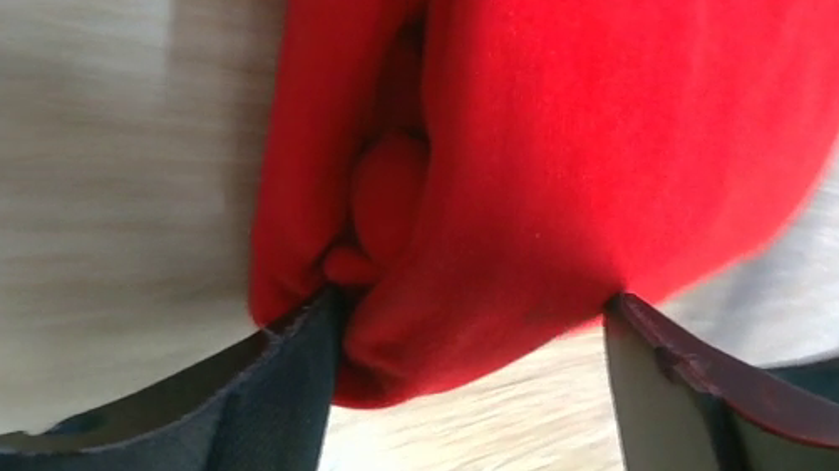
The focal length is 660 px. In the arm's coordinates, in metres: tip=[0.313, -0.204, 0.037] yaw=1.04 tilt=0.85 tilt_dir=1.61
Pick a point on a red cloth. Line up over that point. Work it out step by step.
Red cloth: at (580, 42)
Spot straight below the gripper: (475, 303)
Error right in the picture ≈ 0.018 m
Error up in the picture ≈ 0.058 m
Picture right, in the arm's axes = (cos(yaw), sin(yaw)) = (cos(1.04), sin(1.04)) = (0.506, 0.862)
Picture up, in the arm's axes = (-sin(yaw), cos(yaw)) = (-0.862, 0.506)
Move = error right × picture right + error up × picture up = 0.018 × (0.506, 0.862) + 0.058 × (-0.862, 0.506) = (-0.041, 0.045) m
New position = tip + move = (0.313, -0.204) + (-0.041, 0.045) = (0.272, -0.159) m
Distance to move = √((-0.041)² + 0.045²) = 0.061 m
Lined up to begin with (within 0.02 m)? 0.061 ≥ 0.02, so no
